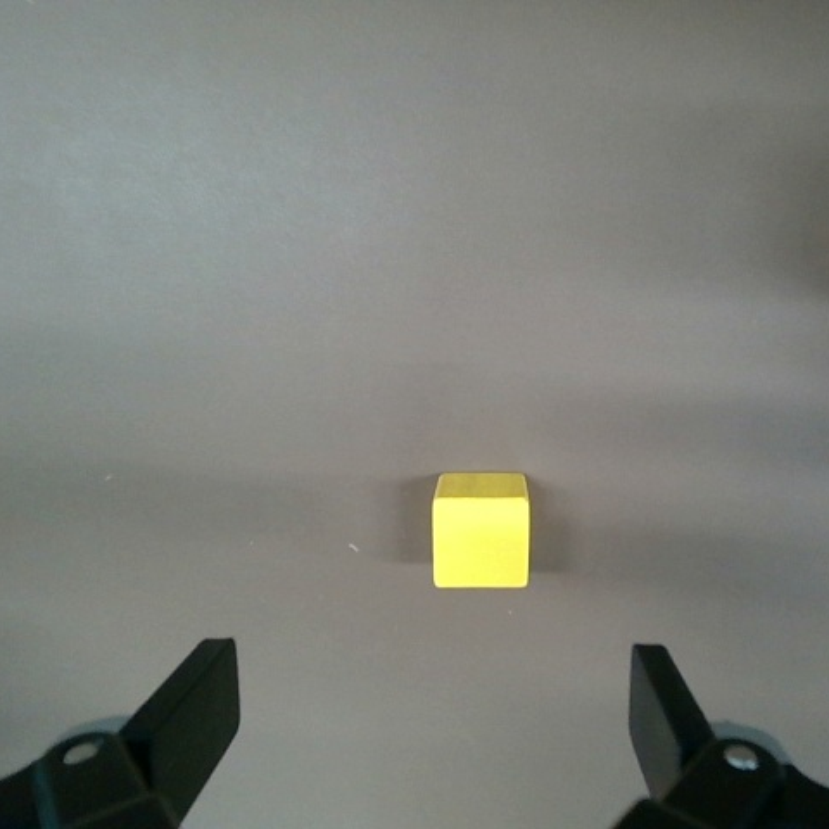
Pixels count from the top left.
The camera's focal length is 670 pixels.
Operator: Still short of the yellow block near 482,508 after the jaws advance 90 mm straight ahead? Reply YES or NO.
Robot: YES
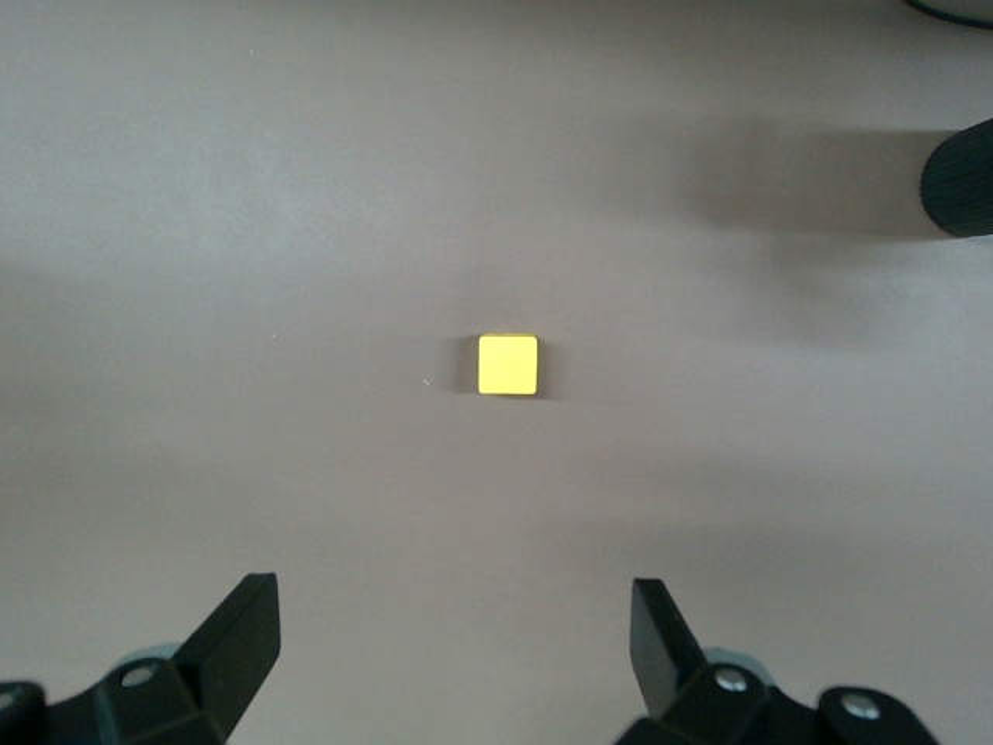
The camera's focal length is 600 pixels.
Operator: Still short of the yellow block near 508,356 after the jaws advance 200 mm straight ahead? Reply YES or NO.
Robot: YES
